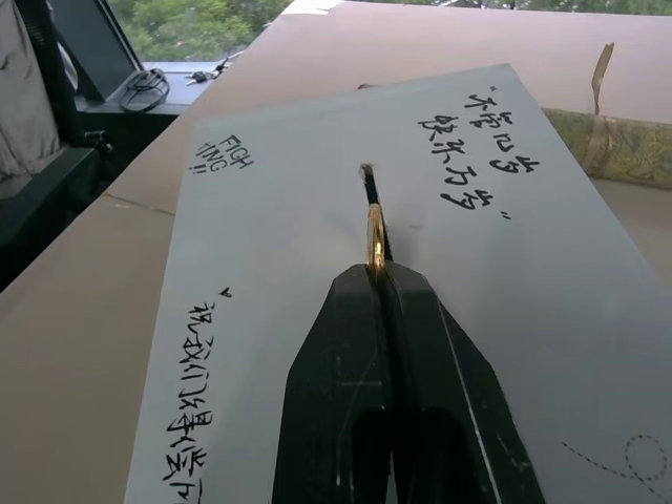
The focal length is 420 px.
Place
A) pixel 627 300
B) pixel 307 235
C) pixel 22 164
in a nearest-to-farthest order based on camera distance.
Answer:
pixel 627 300 < pixel 307 235 < pixel 22 164

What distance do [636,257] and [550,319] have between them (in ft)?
0.096

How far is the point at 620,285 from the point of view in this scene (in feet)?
0.314

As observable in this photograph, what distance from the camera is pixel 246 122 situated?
0.546 ft

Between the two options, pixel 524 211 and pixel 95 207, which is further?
pixel 95 207

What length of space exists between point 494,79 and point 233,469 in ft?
0.516

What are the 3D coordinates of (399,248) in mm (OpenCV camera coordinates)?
(17, -1, 110)

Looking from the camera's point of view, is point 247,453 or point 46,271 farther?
point 46,271

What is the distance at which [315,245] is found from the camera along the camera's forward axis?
0.117 m

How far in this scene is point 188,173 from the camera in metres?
0.152

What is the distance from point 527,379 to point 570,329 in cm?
1.7

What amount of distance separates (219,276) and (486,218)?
2.96 inches

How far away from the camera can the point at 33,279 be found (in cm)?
31.3

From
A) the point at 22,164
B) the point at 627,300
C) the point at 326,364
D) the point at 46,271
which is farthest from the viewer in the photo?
the point at 22,164

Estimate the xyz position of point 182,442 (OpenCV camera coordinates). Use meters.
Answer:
(-0.033, 0.041, 0.088)

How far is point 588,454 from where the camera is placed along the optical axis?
2.98 inches

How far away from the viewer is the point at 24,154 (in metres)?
0.636

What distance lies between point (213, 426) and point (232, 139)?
0.359 ft

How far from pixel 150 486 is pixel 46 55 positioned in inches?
29.82

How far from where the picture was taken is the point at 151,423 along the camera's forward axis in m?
0.092

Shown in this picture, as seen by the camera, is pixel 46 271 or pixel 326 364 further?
pixel 46 271

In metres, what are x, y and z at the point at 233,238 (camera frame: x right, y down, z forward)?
(-0.031, -0.004, 0.125)

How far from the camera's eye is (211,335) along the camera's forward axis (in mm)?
104
